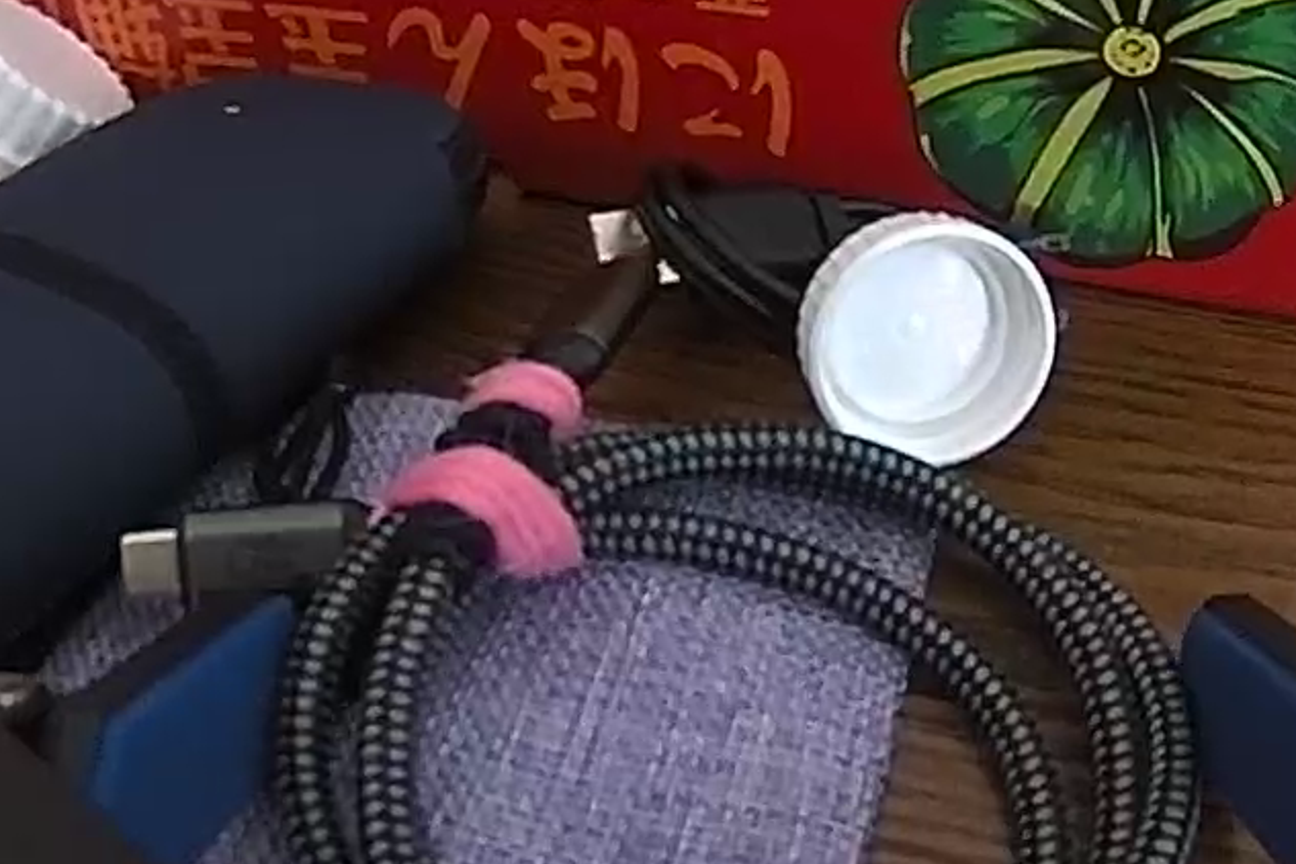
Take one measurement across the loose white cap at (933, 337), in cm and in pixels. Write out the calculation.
Physical size ≈ 3.2 cm
Edge pixels: (805, 289), (1048, 380)
Apparent size = √((1048 − 805)² + (380 − 289)²) = 259 px
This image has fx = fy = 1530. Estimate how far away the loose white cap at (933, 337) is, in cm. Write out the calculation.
Distance = focal length × physical size ÷ apparent size = 1530 × 3.2 ÷ 259 = 18.9 cm
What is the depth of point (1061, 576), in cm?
16.3
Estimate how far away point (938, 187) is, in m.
0.22
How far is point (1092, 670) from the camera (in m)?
0.15
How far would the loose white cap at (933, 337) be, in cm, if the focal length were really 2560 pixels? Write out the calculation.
Distance = focal length × physical size ÷ apparent size = 2560 × 3.2 ÷ 259 = 31.6 cm
